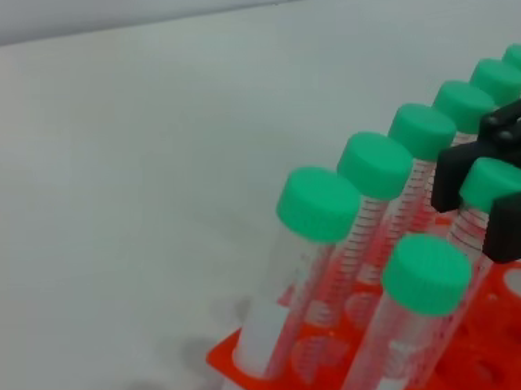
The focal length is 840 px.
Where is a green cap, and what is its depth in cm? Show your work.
Position in the image: (427, 274)
Endpoints: (391, 257), (463, 293)
Apparent size = sqrt((463 - 391)^2 + (293 - 257)^2) = 80 px
Actual size ≈ 1.9 cm
Distance = focal length * actual size / apparent size = 840 * 1.9 / 80 = 19.9 cm
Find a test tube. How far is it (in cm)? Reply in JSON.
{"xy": [317, 205], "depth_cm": 20.9}
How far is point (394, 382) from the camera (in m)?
0.222
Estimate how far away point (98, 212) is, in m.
0.372
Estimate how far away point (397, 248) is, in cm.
20.7
